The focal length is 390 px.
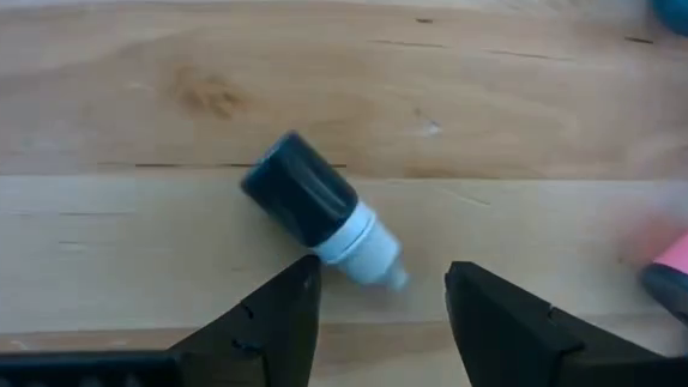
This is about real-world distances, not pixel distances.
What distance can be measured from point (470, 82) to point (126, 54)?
0.09 m

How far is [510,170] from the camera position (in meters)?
0.11

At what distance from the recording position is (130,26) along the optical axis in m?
0.09

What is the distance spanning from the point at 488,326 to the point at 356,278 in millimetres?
36

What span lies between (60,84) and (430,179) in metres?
0.10

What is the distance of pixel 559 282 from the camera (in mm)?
115

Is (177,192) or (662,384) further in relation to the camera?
(177,192)

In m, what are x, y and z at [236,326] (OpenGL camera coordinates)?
(-0.018, -0.022, -0.065)

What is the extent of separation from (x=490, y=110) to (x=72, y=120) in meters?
0.10

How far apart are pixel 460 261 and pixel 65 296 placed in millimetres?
110

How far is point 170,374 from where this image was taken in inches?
1.36

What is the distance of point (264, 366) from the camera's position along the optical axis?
0.187 ft

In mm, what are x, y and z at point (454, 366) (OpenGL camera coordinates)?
(35, -54, -118)

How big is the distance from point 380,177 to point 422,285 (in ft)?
0.11

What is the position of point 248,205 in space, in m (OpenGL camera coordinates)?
(-0.025, -0.003, -0.103)

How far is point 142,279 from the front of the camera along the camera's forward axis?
4.14 inches

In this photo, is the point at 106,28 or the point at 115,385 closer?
the point at 115,385

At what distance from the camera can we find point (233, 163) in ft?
0.33

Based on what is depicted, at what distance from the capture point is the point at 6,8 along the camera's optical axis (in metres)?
0.09

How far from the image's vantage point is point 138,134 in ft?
0.32

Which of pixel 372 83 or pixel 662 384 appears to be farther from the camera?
pixel 372 83
